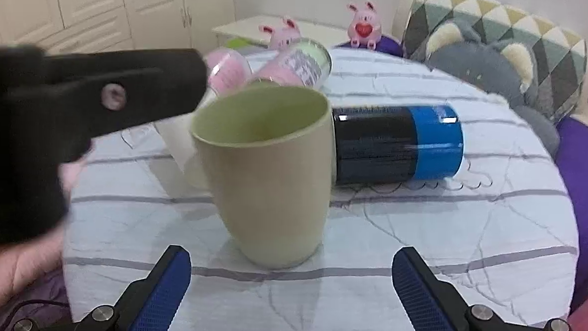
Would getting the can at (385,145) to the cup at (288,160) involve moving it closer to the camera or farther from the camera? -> closer
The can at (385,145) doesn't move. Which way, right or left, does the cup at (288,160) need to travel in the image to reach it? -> right
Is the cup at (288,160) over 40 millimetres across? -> yes
